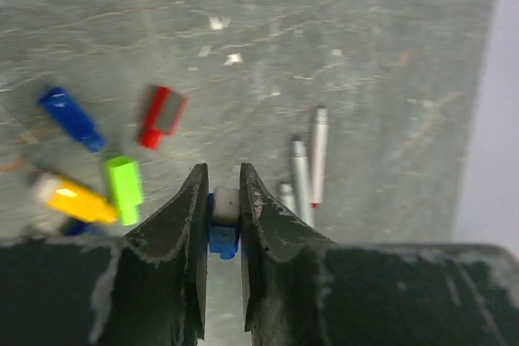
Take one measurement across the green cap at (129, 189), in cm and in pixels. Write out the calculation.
Actual size ≈ 1.5 cm
Edges: (111, 193), (141, 187)
Size in the image = √((141 - 111)² + (193 - 187)²) = 31 px
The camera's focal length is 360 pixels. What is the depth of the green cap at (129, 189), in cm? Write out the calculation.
Distance from the camera = focal length · actual size / size in the image = 360 · 1.5 / 31 = 17.4 cm
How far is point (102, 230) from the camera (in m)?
0.188
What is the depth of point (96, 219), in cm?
17.4
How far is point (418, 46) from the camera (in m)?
0.388
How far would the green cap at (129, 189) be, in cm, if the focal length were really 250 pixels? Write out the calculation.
Distance from the camera = focal length · actual size / size in the image = 250 · 1.5 / 31 = 12.1 cm
